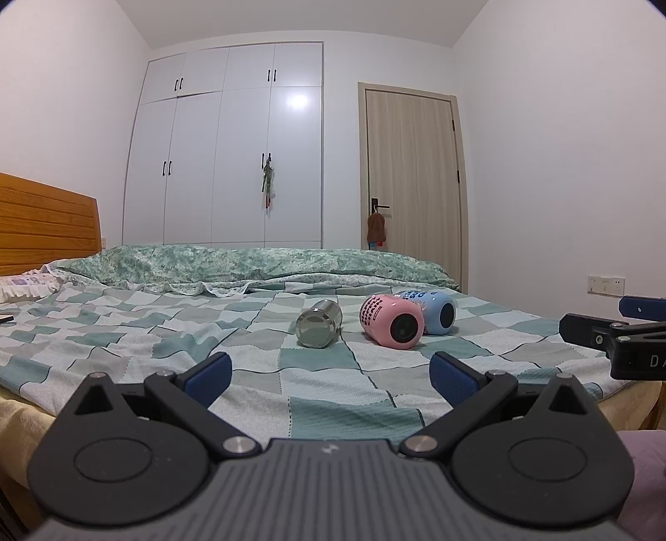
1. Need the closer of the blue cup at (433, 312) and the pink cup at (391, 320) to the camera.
pink cup
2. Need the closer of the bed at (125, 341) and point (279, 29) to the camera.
bed at (125, 341)
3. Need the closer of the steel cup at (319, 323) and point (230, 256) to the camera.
steel cup at (319, 323)
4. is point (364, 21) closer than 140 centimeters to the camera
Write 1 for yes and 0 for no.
0
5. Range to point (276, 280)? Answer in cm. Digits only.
113.2
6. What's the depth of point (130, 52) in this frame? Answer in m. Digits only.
1.794
